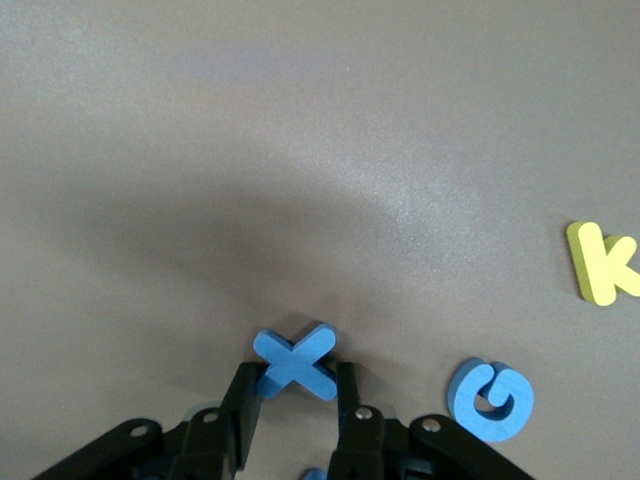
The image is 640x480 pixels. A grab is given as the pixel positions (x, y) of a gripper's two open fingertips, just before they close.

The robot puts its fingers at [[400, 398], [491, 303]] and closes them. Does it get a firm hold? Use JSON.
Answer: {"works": false, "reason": "misses"}

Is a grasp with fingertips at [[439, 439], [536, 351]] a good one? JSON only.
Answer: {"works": true}

